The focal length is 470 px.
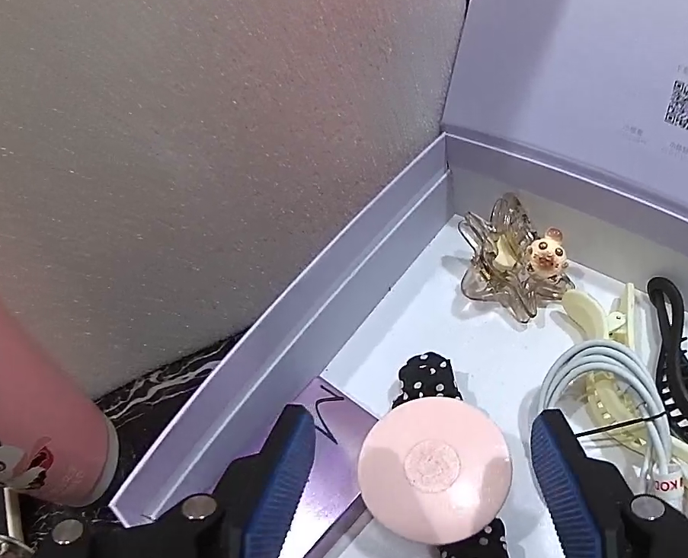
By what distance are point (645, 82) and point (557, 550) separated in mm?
191

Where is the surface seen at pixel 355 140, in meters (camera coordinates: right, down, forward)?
(0.004, -0.062, 0.202)

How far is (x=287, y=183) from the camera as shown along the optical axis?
0.659 ft

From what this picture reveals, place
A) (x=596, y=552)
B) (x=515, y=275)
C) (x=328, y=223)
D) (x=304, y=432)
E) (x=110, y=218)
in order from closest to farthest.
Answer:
(x=596, y=552), (x=304, y=432), (x=110, y=218), (x=515, y=275), (x=328, y=223)

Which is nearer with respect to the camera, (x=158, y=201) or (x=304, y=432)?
(x=304, y=432)

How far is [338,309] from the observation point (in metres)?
0.21

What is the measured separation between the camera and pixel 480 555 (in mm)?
135

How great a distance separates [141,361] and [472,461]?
0.18 meters

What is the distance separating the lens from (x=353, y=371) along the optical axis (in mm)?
211

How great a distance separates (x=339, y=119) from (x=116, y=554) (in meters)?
0.17

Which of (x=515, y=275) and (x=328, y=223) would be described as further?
(x=328, y=223)

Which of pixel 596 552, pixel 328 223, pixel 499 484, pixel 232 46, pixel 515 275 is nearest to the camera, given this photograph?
pixel 596 552

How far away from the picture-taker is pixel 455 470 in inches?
5.36

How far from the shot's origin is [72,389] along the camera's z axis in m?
0.20

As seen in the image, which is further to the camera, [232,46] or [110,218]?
[110,218]

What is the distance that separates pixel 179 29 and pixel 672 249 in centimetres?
21.7

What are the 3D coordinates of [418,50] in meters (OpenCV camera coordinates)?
(0.030, -0.102, 0.188)

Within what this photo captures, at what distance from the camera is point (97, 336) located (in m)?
0.21

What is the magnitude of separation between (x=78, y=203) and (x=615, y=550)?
20.1 centimetres

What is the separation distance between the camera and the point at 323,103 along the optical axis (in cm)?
18.4

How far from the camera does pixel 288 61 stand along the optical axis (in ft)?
0.54

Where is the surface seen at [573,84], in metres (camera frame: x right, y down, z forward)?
(0.095, -0.085, 0.171)

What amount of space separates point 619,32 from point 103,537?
23.4 cm
